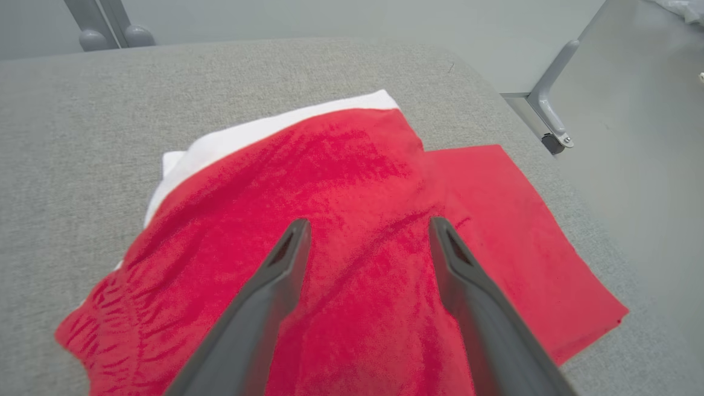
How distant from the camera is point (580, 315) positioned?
0.161 metres

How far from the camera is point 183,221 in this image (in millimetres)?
115

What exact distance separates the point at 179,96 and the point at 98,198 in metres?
0.102

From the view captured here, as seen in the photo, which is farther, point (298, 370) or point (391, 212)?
point (391, 212)

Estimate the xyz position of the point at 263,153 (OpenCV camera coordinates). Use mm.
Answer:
(-35, -18, 120)

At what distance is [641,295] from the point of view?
0.195 metres

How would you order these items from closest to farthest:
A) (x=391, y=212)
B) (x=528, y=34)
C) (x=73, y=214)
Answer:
(x=391, y=212) < (x=73, y=214) < (x=528, y=34)

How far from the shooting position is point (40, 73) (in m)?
0.236

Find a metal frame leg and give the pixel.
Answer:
(546, 108)

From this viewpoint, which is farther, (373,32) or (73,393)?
(373,32)

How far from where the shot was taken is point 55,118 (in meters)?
0.205

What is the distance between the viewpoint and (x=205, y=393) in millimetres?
54

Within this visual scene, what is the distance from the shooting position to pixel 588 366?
0.165 metres

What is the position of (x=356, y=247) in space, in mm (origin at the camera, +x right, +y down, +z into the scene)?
(2, 20, 118)

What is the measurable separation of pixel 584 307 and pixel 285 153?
0.186m

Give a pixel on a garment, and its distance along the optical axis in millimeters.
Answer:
(347, 228), 121 millimeters

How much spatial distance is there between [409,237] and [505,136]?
0.648 ft

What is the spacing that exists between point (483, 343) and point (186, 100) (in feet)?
0.838

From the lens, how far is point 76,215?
16.6cm
